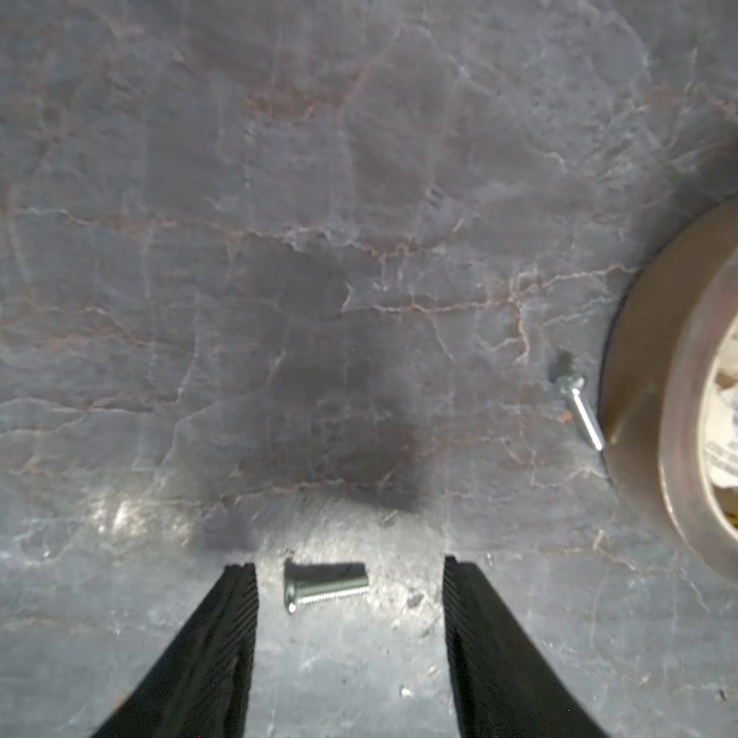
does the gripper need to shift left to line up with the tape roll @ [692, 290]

no

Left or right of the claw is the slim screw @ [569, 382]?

right

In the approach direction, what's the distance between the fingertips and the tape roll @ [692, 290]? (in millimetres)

28

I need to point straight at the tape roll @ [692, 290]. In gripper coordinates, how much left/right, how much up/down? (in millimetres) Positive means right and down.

80, -59

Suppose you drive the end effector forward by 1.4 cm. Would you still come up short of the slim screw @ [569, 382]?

yes

